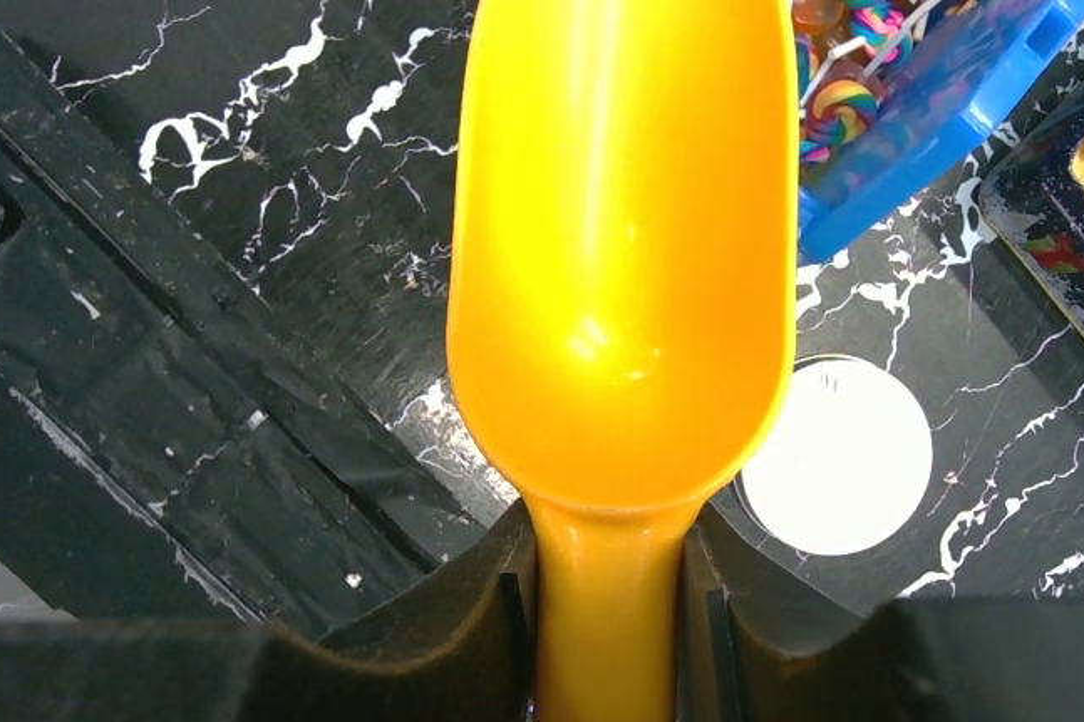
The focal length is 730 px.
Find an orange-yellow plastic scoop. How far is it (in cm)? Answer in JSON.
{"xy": [627, 233], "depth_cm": 12.5}
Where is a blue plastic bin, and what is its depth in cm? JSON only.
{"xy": [972, 67], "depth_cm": 19.8}
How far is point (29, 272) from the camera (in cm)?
28.1
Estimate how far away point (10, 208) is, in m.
0.276
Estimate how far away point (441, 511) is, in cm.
30.7
